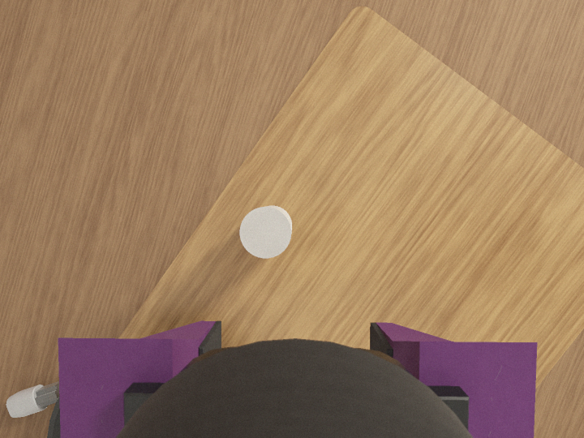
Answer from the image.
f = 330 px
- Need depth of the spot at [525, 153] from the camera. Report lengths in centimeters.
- 22.3cm.
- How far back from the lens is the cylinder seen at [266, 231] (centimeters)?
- 17.6cm.
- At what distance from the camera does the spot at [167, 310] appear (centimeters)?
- 23.1cm.
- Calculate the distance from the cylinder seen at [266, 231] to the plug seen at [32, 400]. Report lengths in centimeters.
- 20.4cm.
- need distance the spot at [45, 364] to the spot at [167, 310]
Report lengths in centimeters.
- 9.6cm.
